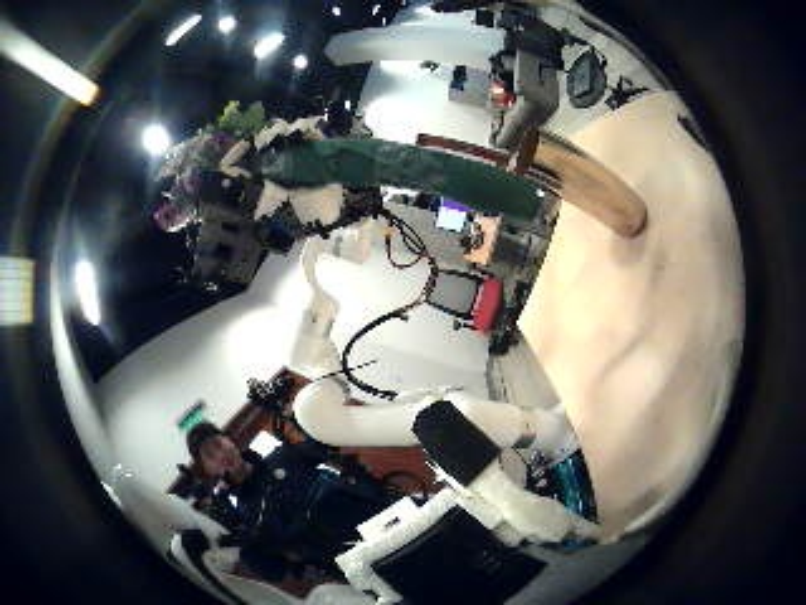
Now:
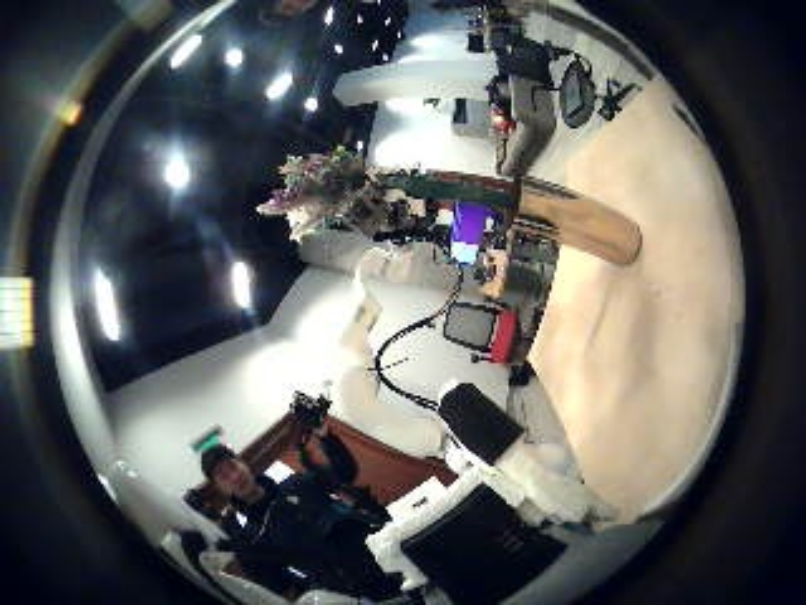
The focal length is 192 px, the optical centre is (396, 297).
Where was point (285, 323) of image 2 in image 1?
[266, 289]
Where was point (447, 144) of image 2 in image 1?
[441, 110]
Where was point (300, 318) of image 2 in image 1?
[281, 283]
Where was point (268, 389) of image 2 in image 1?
[249, 359]
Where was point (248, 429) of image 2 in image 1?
[231, 401]
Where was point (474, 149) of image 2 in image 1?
[470, 118]
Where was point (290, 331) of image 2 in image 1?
[271, 296]
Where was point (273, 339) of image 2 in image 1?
[253, 305]
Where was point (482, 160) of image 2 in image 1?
[477, 129]
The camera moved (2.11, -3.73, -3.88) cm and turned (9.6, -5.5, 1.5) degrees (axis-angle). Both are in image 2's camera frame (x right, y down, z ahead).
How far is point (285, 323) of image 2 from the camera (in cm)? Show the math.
Match in image 1: (266, 289)
Lens distortion: too large to triangulate
Depth by eye ≈ 257.3 cm
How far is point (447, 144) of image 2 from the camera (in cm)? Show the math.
Match in image 1: (441, 110)
Lens distortion: too large to triangulate
Depth by eye ≈ 307.1 cm
